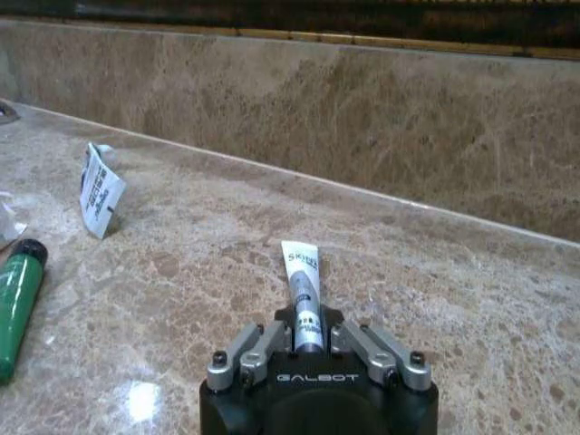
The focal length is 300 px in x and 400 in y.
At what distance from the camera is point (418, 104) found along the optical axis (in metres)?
0.30

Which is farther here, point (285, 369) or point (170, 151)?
point (170, 151)

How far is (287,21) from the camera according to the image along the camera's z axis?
333mm

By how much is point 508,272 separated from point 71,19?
2.194 feet

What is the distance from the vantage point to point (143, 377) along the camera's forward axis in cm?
19.0

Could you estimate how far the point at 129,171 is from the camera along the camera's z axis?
0.41 meters

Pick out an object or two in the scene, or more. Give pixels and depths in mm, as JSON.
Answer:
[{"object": "small white tube", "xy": [301, 284], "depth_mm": 220}, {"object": "sachet", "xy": [101, 189], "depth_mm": 298}]

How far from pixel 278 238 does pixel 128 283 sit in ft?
0.45

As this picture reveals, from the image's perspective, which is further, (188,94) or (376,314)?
(188,94)

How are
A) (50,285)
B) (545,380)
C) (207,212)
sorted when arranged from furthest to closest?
(207,212), (50,285), (545,380)

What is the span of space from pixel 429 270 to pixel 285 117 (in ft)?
0.71

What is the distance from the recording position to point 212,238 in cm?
29.7

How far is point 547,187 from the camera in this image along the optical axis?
277mm

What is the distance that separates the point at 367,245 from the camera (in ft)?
0.94

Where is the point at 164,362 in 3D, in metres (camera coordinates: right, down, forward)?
(-0.086, 0.070, 0.198)

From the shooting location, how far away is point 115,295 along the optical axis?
0.792 feet

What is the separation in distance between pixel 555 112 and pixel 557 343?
151mm

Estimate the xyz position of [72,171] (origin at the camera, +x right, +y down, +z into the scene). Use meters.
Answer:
(-0.304, -0.054, 0.406)
